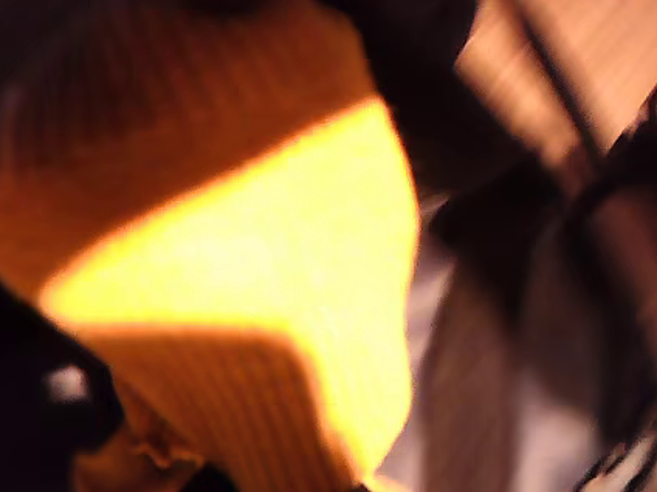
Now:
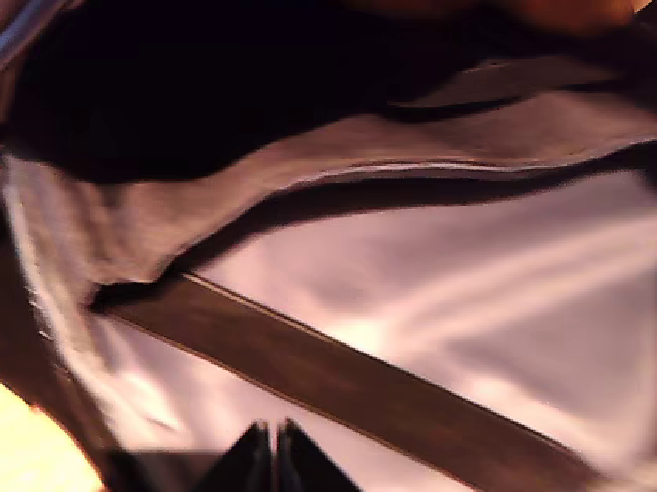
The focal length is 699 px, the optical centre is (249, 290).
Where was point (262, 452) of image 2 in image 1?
on the gripper
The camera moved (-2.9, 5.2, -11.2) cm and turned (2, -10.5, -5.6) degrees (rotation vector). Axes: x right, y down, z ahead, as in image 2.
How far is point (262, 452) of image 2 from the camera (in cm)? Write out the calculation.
Match in image 1: it moves with the camera, so can't triangulate
Depth ≈ 11.6 cm
